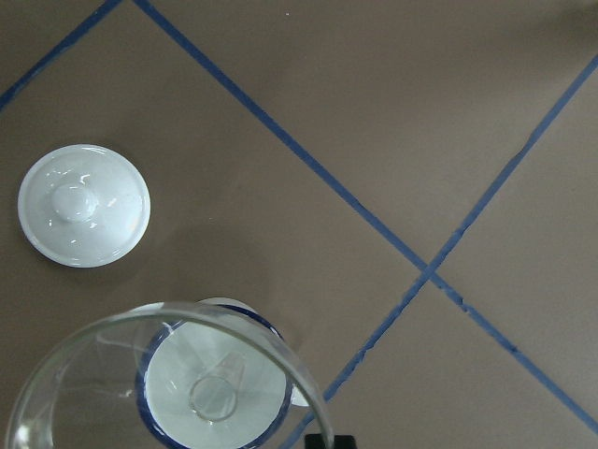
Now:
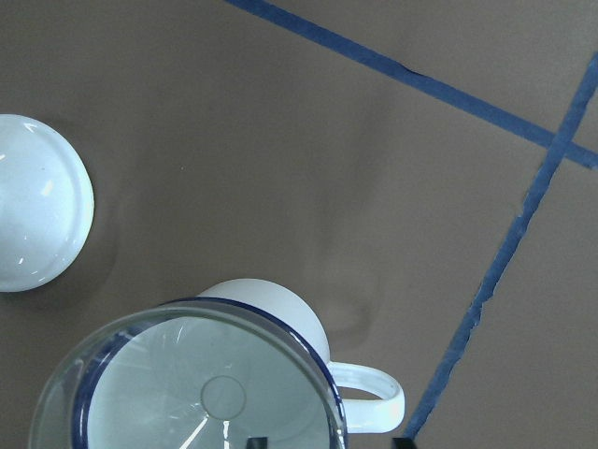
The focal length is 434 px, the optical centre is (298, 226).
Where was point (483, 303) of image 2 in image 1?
[367, 350]
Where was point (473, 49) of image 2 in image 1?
[398, 205]
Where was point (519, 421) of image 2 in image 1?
[368, 426]
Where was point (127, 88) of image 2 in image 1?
[193, 159]
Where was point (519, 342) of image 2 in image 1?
[380, 378]
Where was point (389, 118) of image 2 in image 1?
[344, 228]
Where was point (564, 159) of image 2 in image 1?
[429, 280]
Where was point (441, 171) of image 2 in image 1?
[364, 267]
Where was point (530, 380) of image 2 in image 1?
[380, 402]
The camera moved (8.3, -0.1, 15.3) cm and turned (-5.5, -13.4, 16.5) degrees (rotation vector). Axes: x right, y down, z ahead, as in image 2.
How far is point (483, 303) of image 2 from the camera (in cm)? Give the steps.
In image 1: (367, 350)
Lens distortion: small
With the camera's turn undone = (367, 350) rotated by (5.5, 13.4, -16.5) degrees = (502, 273)
Shift in y = 273 - 303 = -30 px
Pixels from centre = 273 - 226 = 47 px
Depth = (focal length × move down - pixels from centre × move ahead) / shift = (434 × (-0.1) - 47 × 15.3) / (-30) = (-43.4 - 719.1) / (-30) = -762.5 / (-30) = 25.4 cm
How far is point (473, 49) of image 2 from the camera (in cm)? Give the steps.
In image 1: (398, 205)
Lens distortion: small
With the camera's turn undone = (398, 205) rotated by (5.5, 13.4, -16.5) degrees = (496, 114)
Shift in y = 114 - 49 = 65 px
Pixels from centre = 114 - 226 = -112 px
Depth = (focal length × move down - pixels from centre × move ahead) / shift = (434 × (-0.1) - (-112) × 15.3) / 65 = (-43.4 - (-1713.6)) / 65 = 1670.2 / 65 = 25.7 cm
